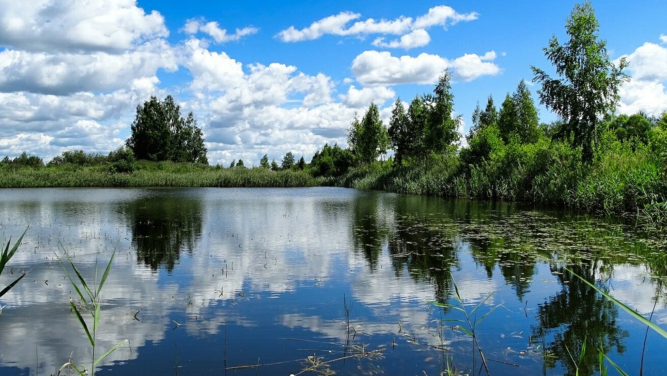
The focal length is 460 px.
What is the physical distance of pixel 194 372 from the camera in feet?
14.0

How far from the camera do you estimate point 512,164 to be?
89.4ft

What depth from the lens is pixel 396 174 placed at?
42.5 metres

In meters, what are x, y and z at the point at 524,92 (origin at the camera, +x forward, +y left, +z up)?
(52.03, -21.22, 10.59)

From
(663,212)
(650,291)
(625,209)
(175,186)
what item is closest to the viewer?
(650,291)

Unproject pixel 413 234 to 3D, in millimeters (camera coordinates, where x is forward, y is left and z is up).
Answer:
(13178, -2246, -1318)

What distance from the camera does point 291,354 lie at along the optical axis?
471 centimetres

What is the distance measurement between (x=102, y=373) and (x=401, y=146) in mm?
44724

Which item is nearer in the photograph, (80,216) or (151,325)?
(151,325)

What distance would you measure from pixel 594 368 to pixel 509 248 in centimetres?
640

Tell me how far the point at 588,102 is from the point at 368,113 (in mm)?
31657

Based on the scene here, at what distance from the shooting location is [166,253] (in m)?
10.2

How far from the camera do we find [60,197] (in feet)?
95.4

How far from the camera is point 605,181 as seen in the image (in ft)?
57.5

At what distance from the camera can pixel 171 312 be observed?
6051 mm

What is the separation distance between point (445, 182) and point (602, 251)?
22.6m

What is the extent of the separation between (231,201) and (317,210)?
7.77 metres

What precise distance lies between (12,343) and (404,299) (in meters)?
4.78

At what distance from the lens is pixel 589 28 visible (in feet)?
72.7

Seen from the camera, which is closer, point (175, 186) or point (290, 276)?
point (290, 276)

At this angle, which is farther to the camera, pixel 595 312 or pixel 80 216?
pixel 80 216

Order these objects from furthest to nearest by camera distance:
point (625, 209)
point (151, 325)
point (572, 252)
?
point (625, 209)
point (572, 252)
point (151, 325)

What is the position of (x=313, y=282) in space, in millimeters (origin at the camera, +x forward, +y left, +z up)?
(7739, 332, -1570)
